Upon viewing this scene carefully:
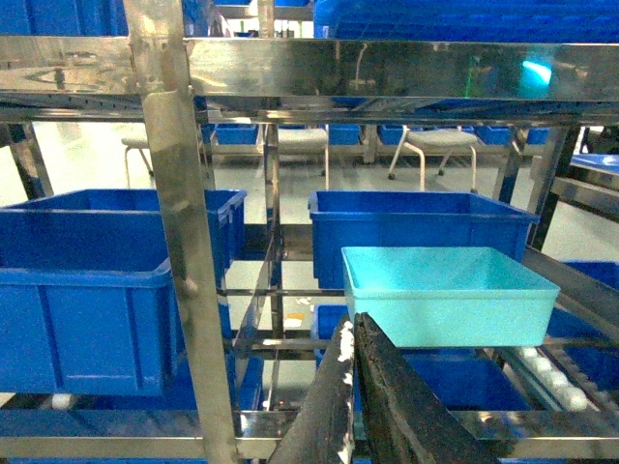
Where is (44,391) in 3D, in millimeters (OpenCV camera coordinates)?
(-344, 188, 488)

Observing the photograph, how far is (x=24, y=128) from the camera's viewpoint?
3.308 feet

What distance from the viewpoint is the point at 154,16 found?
0.26 meters

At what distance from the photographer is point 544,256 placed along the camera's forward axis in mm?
951

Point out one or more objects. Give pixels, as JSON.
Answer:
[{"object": "bin", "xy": [445, 294]}]

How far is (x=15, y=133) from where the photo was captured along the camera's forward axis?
1.04m

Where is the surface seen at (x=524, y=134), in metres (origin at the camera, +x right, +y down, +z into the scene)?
(0.541, -0.283, 1.029)

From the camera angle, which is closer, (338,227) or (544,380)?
(544,380)

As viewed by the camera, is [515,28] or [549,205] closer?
[515,28]

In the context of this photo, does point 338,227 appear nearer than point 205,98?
No

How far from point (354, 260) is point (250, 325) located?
0.28m

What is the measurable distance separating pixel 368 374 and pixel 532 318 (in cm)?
62.6

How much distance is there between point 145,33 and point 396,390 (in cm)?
28.8

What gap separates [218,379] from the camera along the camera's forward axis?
0.40 m

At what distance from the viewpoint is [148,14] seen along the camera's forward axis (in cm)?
25.9

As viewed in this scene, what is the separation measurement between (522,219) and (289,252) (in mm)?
625

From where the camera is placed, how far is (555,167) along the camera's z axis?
1031mm

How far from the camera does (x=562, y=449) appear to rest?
0.46 m
